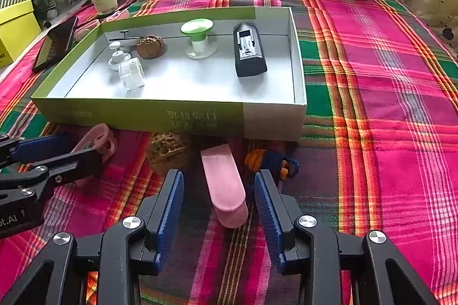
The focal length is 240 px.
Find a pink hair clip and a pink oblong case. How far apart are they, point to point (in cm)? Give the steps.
Pink hair clip: at (98, 142), depth ≈ 16.3 cm
Pink oblong case: at (224, 190), depth ≈ 11.7 cm
Difference in the image plane ≈ 9.4 cm
Depth difference = 16.3 − 11.7 = 4.6 cm
Distance = √(difference in the image plane² + depth difference²) = √(9.4² + 4.6²) = 10.5 cm
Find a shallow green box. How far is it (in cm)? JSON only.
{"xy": [140, 116], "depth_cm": 16.4}
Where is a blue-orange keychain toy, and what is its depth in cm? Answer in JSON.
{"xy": [272, 163], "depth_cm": 13.2}
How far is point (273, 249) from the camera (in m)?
0.08
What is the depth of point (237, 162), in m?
0.15
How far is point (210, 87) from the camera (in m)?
0.20
